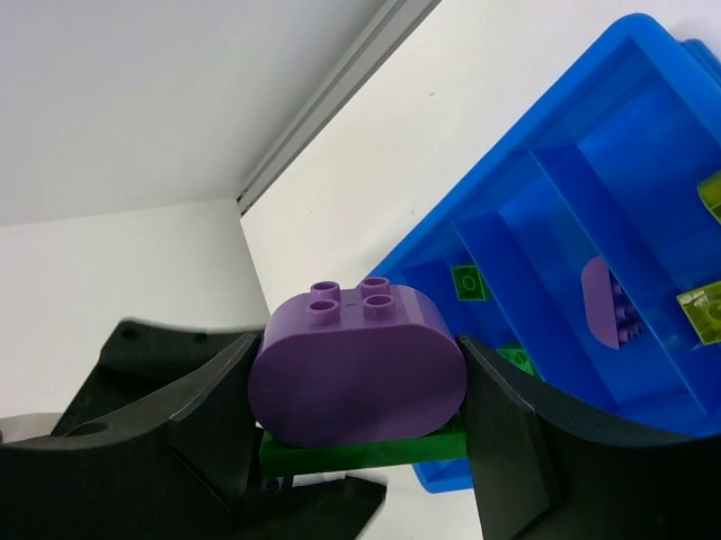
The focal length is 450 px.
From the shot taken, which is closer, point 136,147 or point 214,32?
point 214,32

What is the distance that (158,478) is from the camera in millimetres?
68

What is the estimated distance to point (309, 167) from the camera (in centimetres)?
59.6

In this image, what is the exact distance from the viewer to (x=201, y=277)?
33.49 inches

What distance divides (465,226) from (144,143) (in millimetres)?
442

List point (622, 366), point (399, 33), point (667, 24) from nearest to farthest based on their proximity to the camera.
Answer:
point (667, 24) < point (622, 366) < point (399, 33)

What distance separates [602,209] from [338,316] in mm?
227

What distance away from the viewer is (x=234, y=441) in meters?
0.105

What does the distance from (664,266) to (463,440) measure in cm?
22.7

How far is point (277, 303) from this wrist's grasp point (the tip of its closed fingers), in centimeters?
65.8

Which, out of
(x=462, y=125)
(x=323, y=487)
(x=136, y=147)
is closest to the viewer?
(x=323, y=487)

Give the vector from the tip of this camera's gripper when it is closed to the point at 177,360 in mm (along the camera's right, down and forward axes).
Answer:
(-80, 15, 41)

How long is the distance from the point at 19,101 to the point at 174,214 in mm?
441

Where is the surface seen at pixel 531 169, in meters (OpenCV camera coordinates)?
(0.114, -0.075, 0.309)

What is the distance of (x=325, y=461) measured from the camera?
127 millimetres

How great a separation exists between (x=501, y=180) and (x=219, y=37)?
0.307 meters

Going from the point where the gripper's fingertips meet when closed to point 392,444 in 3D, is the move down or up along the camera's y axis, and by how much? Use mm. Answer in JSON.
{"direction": "down", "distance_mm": 27}

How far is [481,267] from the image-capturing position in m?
0.329

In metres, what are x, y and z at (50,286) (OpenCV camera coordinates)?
(-0.523, 0.018, 0.720)

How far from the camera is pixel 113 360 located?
18.9cm

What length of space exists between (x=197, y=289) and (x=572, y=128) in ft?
2.419

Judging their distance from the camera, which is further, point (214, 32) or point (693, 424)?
point (214, 32)

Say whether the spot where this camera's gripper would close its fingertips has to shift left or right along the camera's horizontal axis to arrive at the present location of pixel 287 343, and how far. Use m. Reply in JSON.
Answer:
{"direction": "left", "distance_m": 0.019}

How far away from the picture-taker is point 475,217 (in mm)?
352

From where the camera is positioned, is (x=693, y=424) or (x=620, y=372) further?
(x=620, y=372)

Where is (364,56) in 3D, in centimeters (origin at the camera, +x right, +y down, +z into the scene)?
(-0.5, -23.3, 46.9)

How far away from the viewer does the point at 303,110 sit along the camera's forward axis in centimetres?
57.7
